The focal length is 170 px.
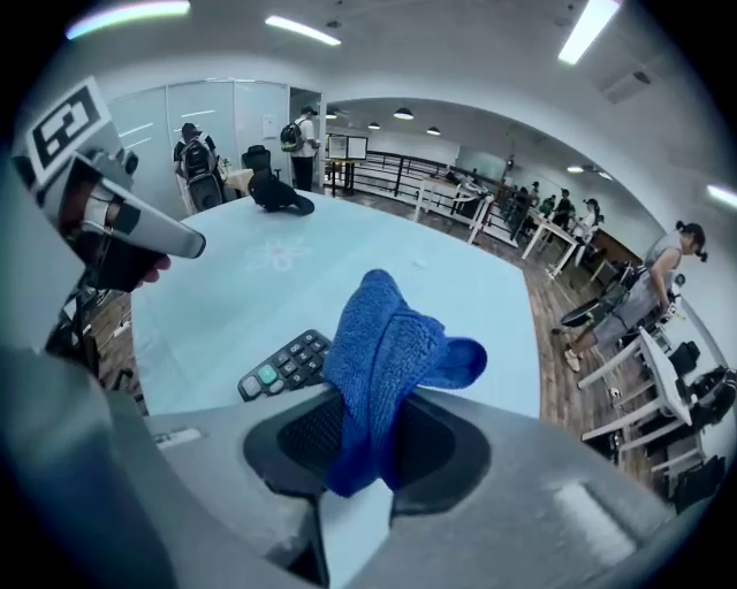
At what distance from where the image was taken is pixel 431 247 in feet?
1.520

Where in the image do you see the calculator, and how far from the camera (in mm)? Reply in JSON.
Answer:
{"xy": [289, 365], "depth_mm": 178}

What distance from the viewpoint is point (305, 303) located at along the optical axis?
269 millimetres

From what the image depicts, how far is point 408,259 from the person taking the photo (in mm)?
403

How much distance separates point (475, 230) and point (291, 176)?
12.195 feet

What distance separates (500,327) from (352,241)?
1.267 ft

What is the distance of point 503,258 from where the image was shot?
7.437 ft

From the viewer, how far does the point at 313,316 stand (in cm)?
25.2

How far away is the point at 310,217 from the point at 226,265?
30.5 cm

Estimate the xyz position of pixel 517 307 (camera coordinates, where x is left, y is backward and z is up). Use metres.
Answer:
(-0.342, -0.332, -0.027)

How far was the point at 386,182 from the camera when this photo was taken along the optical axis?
360.2 cm

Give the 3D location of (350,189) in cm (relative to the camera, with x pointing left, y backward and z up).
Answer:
(42.2, -341.5, 232.8)

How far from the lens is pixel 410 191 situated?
3538mm

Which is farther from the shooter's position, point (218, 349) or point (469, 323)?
point (469, 323)

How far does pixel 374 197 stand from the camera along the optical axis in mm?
3486

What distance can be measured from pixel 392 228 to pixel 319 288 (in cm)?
34.4

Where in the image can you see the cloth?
[386, 358]

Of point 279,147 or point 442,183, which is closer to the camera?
point 442,183

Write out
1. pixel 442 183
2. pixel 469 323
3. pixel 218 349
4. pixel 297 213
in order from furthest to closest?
1. pixel 442 183
2. pixel 297 213
3. pixel 469 323
4. pixel 218 349
